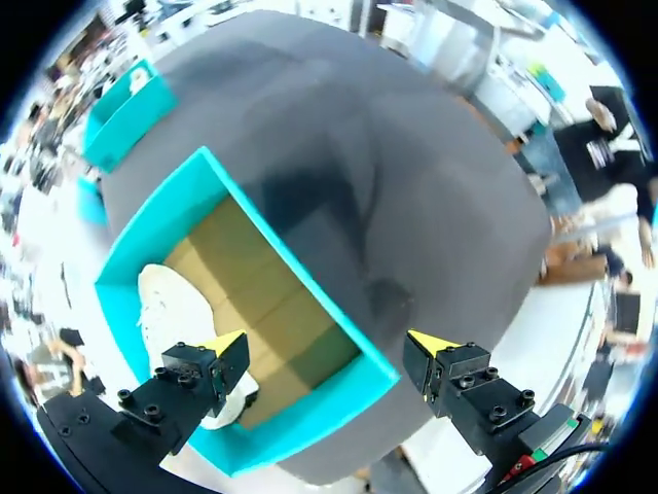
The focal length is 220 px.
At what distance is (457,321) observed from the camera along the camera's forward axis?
34.2 centimetres

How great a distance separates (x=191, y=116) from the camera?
39.9 centimetres

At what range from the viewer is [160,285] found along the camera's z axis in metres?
0.265

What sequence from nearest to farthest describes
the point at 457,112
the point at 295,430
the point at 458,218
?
the point at 295,430 < the point at 458,218 < the point at 457,112

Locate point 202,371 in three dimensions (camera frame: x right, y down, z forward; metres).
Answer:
(-0.045, 0.042, 0.060)

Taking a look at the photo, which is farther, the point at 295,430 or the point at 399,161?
the point at 399,161

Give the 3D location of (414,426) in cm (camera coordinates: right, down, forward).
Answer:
(17.7, 35.2, 30.7)

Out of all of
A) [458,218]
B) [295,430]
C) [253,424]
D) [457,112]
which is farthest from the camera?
[457,112]

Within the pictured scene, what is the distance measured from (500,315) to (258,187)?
559 millimetres

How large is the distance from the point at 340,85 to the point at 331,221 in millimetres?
361

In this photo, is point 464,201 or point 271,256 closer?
point 271,256

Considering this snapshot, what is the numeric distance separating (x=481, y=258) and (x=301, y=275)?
37.2cm

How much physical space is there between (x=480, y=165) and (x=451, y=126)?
0.122 m

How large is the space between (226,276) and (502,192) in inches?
24.69

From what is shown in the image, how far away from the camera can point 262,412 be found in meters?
0.301

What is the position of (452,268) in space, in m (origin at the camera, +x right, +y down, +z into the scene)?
(0.234, 0.030, 0.358)

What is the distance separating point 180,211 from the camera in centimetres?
28.5

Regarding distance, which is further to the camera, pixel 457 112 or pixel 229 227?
pixel 457 112

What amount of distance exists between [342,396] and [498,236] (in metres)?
0.442

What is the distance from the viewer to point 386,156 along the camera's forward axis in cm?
38.7

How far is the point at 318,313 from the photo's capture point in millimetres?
336

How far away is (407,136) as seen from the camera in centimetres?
39.9

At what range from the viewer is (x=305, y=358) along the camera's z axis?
323mm
